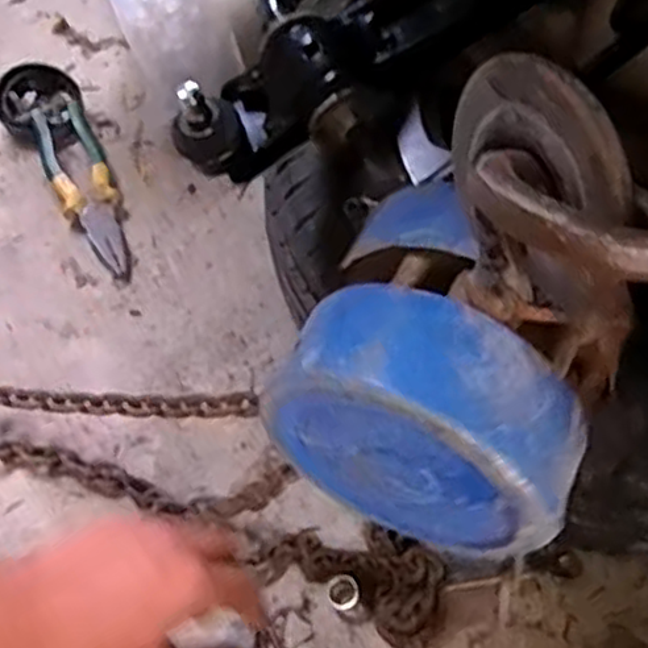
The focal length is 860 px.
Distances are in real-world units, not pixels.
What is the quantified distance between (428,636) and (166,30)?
638 mm

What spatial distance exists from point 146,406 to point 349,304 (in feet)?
0.91

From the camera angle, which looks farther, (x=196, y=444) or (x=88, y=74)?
(x=88, y=74)

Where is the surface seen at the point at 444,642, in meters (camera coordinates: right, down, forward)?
(0.086, 0.227, 0.618)

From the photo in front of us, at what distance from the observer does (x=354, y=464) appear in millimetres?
396

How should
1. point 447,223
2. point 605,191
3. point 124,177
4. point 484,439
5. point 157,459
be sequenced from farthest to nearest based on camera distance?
1. point 124,177
2. point 157,459
3. point 447,223
4. point 484,439
5. point 605,191

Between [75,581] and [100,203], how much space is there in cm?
46.4

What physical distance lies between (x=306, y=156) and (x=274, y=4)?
106mm

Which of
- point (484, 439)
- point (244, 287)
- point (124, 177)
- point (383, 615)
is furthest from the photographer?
point (124, 177)

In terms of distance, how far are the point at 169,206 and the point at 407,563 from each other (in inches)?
16.07

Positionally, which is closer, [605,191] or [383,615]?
[605,191]

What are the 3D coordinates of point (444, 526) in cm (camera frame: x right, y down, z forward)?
(5.6, 9.3, 39.9)

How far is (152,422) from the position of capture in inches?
27.40

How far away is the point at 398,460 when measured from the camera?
37.1 cm

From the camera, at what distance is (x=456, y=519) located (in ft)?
1.26

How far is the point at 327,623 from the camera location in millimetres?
620

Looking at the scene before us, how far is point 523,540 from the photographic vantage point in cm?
36.3

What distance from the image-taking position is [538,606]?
2.074 ft

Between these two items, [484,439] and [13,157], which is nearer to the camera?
[484,439]

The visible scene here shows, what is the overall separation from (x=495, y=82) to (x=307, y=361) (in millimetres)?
132

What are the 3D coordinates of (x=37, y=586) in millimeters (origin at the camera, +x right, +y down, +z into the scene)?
(-125, 115, 385)

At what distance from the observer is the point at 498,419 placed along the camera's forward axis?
327mm

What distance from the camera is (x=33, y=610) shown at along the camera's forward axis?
1.250 feet
